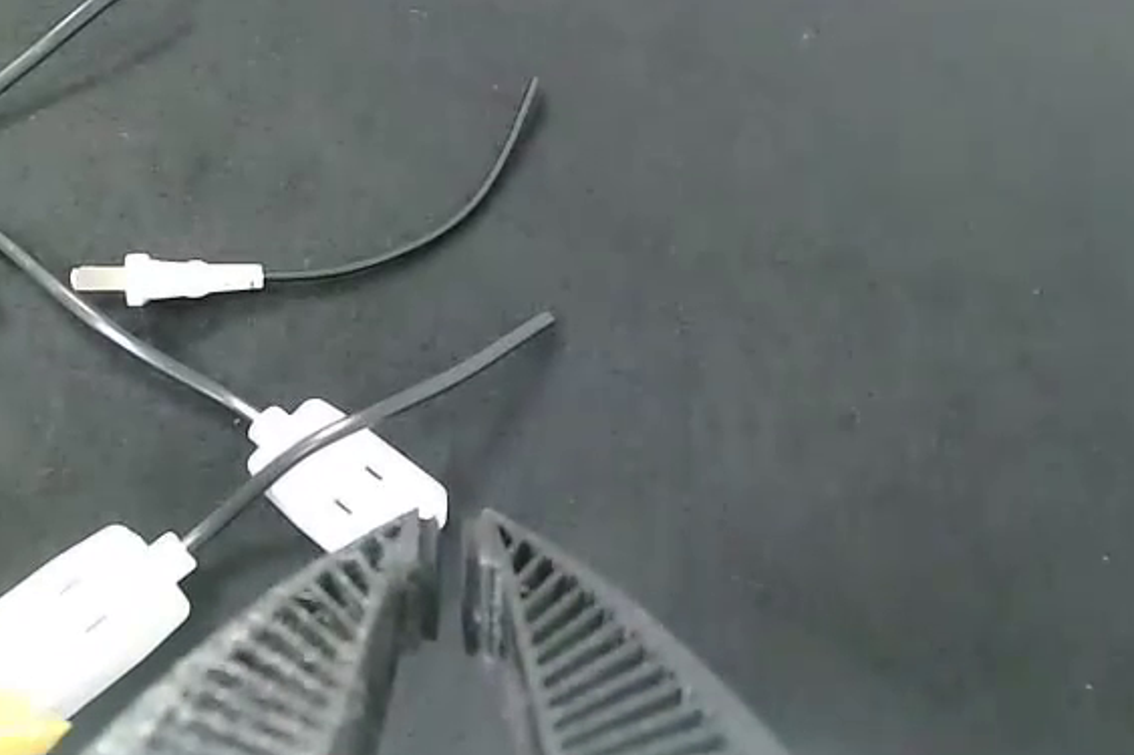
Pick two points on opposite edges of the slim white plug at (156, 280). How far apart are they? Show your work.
Actual span: about 5.4 cm
Endpoints: (71, 280), (264, 280)
Span in the image = 264 - 71 = 193 px
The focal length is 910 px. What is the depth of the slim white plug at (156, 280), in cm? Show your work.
Distance = focal length * actual span / span in the image = 910 * 5.4 / 193 = 25.5 cm
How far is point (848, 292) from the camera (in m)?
0.283
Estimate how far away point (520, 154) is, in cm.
30.0
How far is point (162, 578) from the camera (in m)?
0.221
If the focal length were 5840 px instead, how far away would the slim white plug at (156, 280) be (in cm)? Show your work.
Distance = focal length * actual span / span in the image = 5840 * 5.4 / 193 = 163.4 cm
